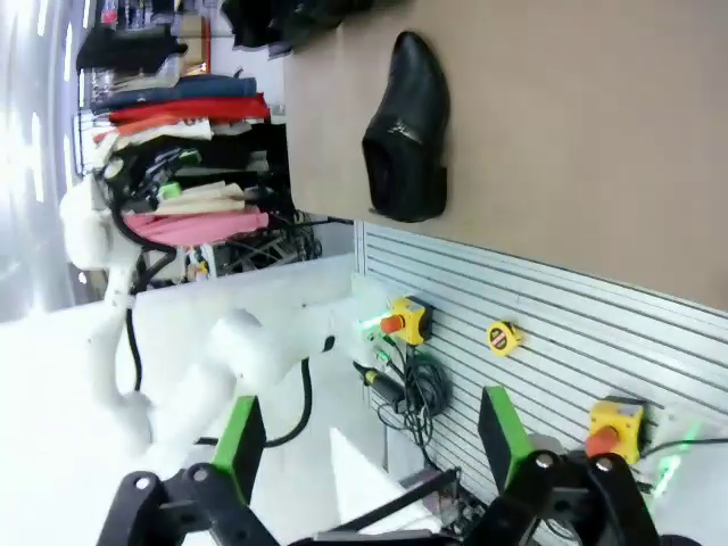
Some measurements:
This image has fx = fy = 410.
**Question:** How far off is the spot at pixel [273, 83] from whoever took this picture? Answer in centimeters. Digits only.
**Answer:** 351.3

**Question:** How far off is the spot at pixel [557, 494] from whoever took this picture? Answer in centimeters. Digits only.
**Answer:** 8.6

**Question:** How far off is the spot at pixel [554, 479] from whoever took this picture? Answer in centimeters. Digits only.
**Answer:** 8.8

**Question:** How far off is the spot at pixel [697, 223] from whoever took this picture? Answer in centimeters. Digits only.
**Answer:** 28.1

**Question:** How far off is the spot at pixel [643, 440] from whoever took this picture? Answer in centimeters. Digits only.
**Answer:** 46.6

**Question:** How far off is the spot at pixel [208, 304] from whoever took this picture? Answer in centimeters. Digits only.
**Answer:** 180.7

